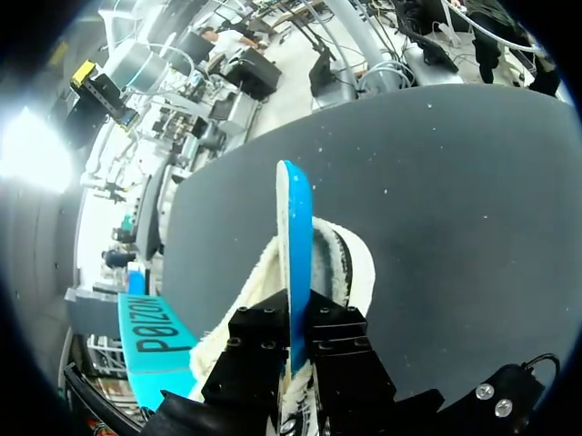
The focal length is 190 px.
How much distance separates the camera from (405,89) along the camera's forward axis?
0.465 ft

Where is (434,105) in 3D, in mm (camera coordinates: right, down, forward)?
(130, -111, 121)

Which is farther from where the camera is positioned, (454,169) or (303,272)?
(454,169)

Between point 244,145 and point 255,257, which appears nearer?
point 255,257

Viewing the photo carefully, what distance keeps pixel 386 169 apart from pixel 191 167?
10.324 feet

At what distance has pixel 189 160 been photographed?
8.396 feet

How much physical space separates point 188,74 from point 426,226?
2506 millimetres

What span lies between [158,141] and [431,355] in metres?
3.902

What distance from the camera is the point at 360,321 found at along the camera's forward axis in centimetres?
7.7

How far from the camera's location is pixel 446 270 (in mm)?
101

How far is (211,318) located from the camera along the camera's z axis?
0.261 m

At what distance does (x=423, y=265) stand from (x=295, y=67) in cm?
232.9

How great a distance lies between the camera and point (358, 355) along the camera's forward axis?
0.061m

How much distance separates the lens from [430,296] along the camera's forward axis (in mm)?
104

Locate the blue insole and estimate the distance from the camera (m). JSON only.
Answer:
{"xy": [293, 227], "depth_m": 0.087}

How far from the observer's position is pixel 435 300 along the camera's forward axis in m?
0.101

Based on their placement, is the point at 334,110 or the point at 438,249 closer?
the point at 438,249

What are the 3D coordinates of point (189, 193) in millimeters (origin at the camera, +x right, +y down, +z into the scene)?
(-275, -79, 435)
